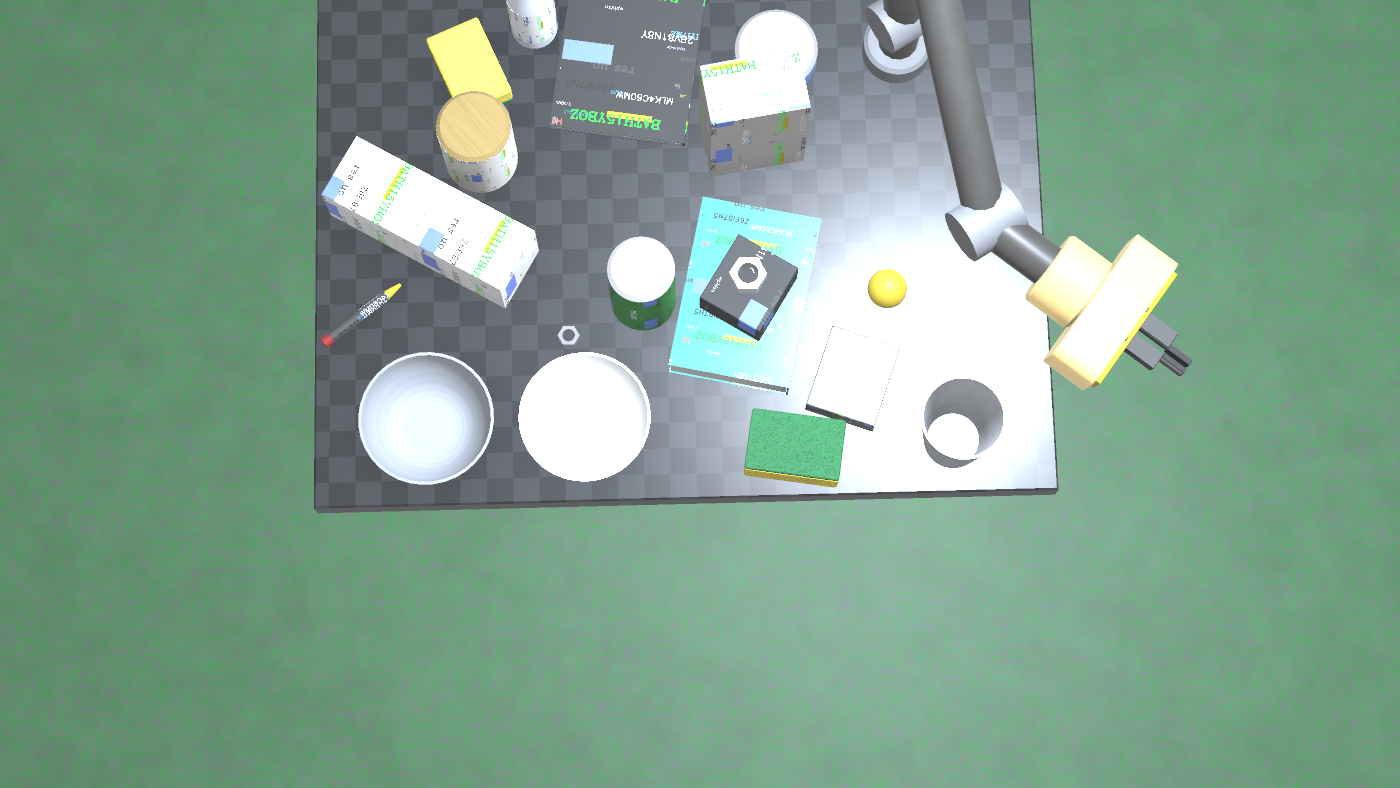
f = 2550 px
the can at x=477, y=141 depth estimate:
8 ft
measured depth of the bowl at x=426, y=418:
8 ft
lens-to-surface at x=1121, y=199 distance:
11 ft
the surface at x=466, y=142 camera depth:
8 ft
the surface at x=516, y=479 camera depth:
8 ft
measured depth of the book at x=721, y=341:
8 ft
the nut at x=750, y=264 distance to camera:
8 ft
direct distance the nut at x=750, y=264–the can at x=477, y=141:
1 ft
